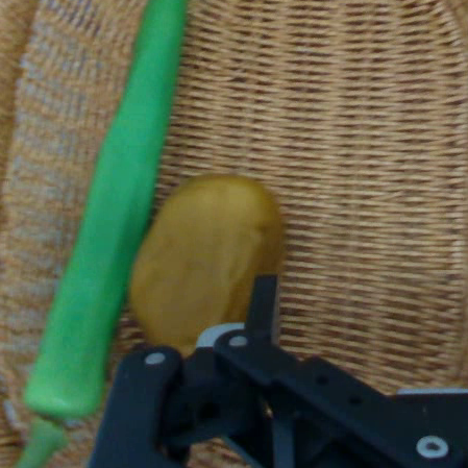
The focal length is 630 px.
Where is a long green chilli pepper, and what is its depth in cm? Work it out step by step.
Location: (109, 220)
Edge pixels: (84, 214), (144, 231)
Size in pixels = √((144 − 84)² + (231 − 214)²) = 62 px
Actual size ≈ 2.7 cm
Depth = focal length × actual size ÷ size in pixels = 630 × 2.7 ÷ 62 = 27.4 cm
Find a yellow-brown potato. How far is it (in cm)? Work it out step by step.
Location: (203, 256)
Edge pixels: (148, 340), (260, 184)
Size in pixels = √((260 − 148)² + (340 − 184)²) = 192 px
Actual size ≈ 8.2 cm
Depth = focal length × actual size ÷ size in pixels = 630 × 8.2 ÷ 192 = 26.9 cm
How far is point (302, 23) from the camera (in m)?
0.327
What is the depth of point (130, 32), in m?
0.334
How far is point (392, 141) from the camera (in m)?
0.310
